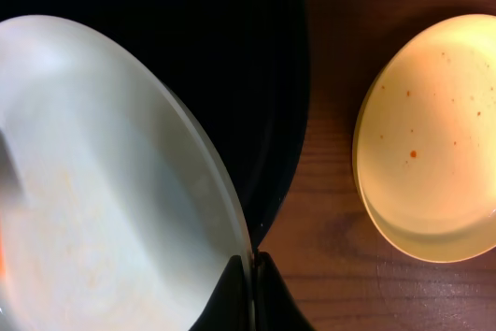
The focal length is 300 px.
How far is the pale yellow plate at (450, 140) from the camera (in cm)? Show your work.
Real size ≈ 18.2 cm
Edge pixels: (447, 20), (447, 262)
Size in the image = 262 − 20 = 242 px
Distance from the camera = focal length × real size / size in the image = 300 × 18.2 / 242 = 22.6 cm
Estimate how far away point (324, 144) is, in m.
0.222
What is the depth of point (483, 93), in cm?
24.1
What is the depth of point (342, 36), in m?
0.212
